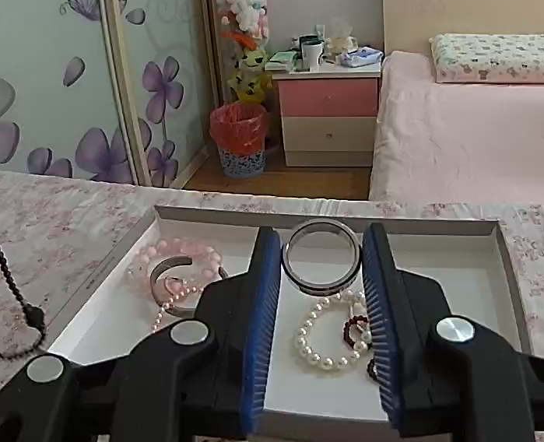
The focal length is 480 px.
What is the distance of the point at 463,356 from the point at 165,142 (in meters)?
2.005

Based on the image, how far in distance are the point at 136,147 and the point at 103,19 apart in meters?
0.498

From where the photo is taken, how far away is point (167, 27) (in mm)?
1905

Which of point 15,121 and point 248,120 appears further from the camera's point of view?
point 248,120

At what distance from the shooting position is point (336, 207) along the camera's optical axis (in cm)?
50.2

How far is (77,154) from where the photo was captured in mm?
1473

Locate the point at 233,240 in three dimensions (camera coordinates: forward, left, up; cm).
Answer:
(44.9, 3.6, -1.8)

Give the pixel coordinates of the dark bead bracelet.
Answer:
[0,306]

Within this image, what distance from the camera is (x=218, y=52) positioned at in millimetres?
2300

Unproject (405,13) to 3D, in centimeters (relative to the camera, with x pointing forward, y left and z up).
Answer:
(195.9, -60.1, 92.3)

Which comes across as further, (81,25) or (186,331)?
(81,25)

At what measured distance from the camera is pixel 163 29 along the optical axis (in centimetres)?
186.3

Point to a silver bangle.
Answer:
(321, 254)

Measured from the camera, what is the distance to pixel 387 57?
6.552 feet

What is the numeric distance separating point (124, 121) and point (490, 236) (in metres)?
1.553

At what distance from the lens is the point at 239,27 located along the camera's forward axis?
2072 mm

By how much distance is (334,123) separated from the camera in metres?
2.041

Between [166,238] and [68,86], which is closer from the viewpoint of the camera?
[166,238]

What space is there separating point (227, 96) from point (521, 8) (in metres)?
1.523
